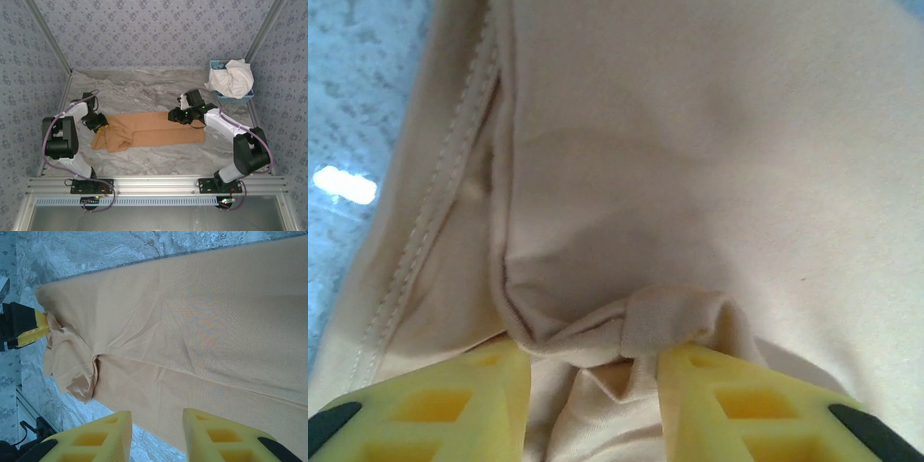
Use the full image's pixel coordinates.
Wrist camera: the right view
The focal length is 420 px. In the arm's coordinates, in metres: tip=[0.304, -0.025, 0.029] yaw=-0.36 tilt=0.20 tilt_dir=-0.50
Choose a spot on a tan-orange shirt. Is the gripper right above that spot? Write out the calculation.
Tan-orange shirt: pixel (689, 109)
Spot straight below the gripper: (592, 360)
Offset right in the image ≈ 0.023 m
Offset up in the image ≈ 0.052 m
Image right, in the arm's axes = (cos(yaw), sin(yaw)) = (cos(-0.36), sin(-0.36)) = (0.936, -0.352)
Image up, in the arm's axes = (-sin(yaw), cos(yaw)) = (0.352, 0.936)
Move = offset right · image right + offset up · image up = 0.023 · (0.936, -0.352) + 0.052 · (0.352, 0.936) = (0.040, 0.041) m
New position = tip + move = (0.304, -0.025) + (0.040, 0.041) = (0.344, 0.016) m
Length of the move = √(0.040² + 0.041²) = 0.057 m
Lined up (within 0.02 m)? 0.057 ≥ 0.02, so no
